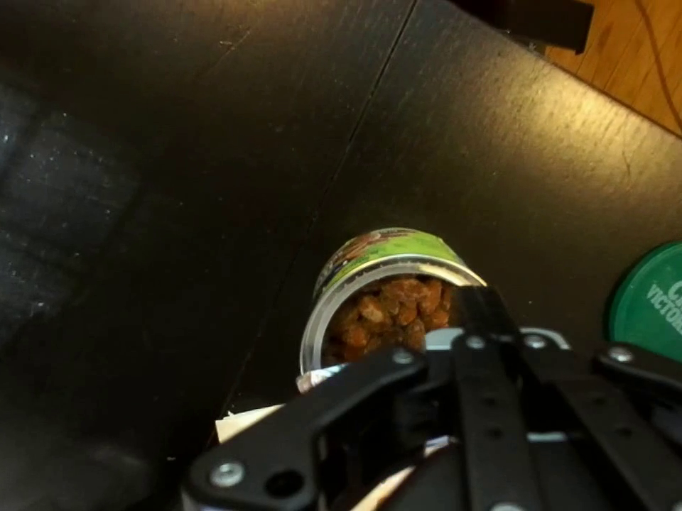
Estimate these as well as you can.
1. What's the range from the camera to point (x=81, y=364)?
277 mm
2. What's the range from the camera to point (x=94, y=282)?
268 mm
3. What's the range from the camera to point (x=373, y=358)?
119 mm
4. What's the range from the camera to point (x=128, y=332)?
273 mm
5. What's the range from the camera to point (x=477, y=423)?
89 mm
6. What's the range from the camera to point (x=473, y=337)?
127 mm
